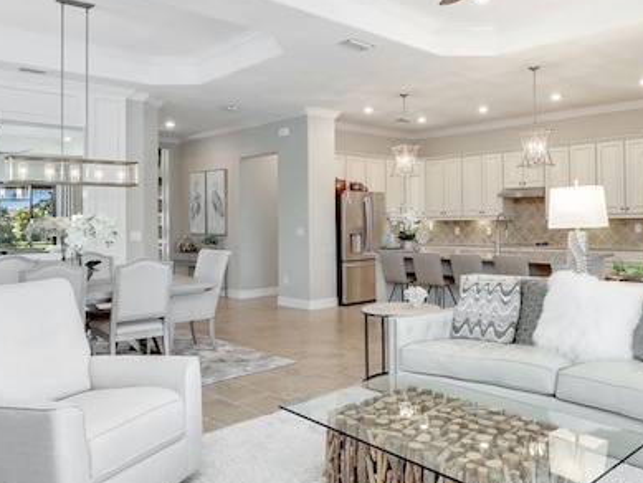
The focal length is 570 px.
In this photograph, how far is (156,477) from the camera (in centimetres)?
246

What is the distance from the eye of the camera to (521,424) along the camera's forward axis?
85.1 inches

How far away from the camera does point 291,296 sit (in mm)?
8271

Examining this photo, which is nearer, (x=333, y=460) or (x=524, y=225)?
(x=333, y=460)

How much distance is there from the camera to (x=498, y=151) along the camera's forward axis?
8.64 meters

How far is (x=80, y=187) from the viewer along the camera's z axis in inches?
251

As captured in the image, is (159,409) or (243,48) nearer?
(159,409)

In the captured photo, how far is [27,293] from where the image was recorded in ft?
9.04

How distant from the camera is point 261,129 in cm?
854

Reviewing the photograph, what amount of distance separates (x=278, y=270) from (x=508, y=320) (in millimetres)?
5829

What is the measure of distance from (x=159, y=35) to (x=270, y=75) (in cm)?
112

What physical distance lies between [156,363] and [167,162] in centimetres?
804

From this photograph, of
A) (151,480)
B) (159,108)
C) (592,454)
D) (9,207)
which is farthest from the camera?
(159,108)

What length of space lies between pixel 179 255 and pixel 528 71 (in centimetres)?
654

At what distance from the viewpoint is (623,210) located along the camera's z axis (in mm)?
7096

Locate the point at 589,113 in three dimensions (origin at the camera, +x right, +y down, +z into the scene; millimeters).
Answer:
(3714, -1775, 7595)

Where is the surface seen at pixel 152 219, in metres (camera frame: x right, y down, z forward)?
(-2.00, -0.28, 7.13)

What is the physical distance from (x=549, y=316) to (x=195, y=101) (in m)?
5.41

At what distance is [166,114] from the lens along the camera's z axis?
8.08 meters

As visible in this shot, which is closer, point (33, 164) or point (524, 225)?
point (33, 164)

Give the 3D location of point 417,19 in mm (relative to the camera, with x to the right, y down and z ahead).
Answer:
(835, -1927, 4844)

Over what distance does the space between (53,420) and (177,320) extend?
320cm

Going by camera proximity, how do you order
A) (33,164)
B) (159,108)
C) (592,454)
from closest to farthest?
1. (592,454)
2. (33,164)
3. (159,108)
